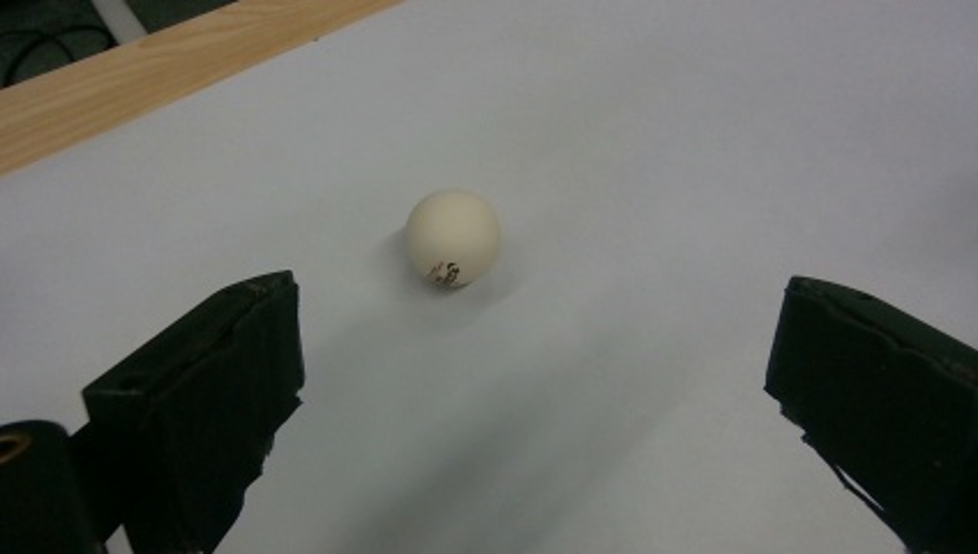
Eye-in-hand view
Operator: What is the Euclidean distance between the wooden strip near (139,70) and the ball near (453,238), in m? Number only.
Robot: 0.263
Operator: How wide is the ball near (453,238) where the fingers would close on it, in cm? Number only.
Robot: 3.8
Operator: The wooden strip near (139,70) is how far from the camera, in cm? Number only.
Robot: 31.2
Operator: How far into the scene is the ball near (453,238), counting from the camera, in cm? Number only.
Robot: 19.6
